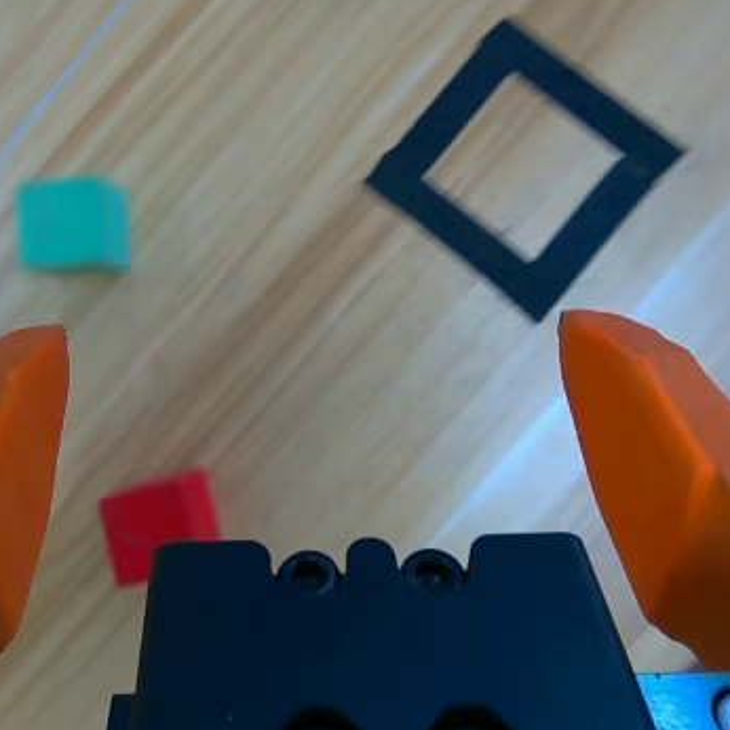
- the black tape square @ column 534, row 283 depth estimate: 375 millimeters
- the black tape square @ column 534, row 283 physical width: 100 millimeters
- the teal-green cube @ column 70, row 220 width across: 52 millimeters
